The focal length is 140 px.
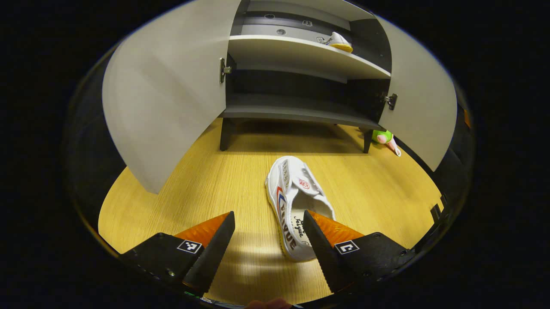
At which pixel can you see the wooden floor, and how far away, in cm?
[206,189], 25.6 cm

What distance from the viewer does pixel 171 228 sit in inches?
6.48

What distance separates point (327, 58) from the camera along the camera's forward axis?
271mm

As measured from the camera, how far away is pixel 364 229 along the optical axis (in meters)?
0.196

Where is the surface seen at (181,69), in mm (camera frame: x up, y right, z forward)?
(107, -102, 93)

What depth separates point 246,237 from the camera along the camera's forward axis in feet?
0.611

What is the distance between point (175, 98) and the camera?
0.105 m

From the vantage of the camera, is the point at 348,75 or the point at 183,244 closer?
the point at 183,244

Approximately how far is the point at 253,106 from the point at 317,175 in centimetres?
25.2

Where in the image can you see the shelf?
(326, 54)

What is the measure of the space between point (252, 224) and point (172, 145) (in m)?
0.187

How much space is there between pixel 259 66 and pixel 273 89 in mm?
125

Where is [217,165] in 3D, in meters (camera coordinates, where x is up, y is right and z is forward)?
(-0.025, -0.140, 0.318)

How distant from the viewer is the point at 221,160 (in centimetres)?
33.4

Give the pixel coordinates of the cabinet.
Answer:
[300, 56]

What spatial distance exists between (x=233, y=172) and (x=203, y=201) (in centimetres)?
10.5

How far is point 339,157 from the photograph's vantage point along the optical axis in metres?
0.395

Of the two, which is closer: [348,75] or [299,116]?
[299,116]

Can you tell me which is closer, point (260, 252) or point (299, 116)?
point (260, 252)

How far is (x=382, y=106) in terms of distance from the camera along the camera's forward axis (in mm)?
336
